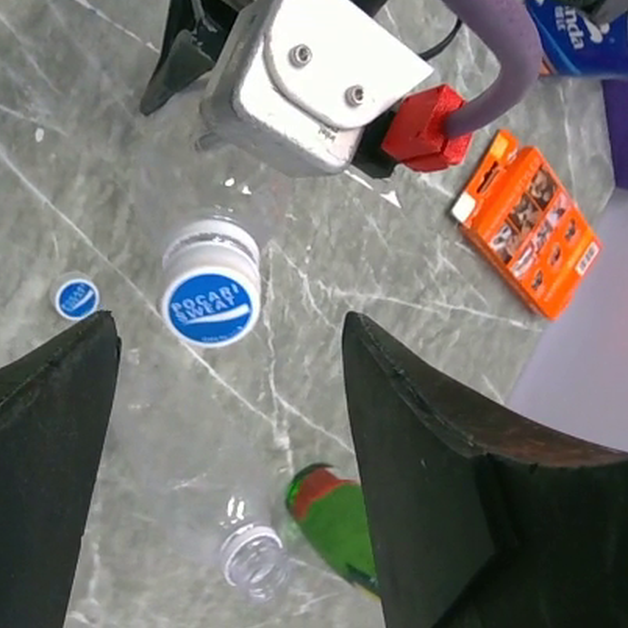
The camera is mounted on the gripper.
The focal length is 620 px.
**Turn this picture through a half turn: is the bottle cap near column 211, row 302 then on the right or left of it?
A. left
B. right**
B.

**Shifting the bottle cap near column 211, row 302 which way, left or right in the camera view, would widen the horizontal gap between it and the green bottle near column 325, row 505?
A. right
B. left**
B.

**If a tool sits on the left side of the green bottle near column 325, row 505 in the camera's view and pushes it sideways, will the green bottle near column 325, row 505 move away from the gripper?
A. yes
B. no**
A.

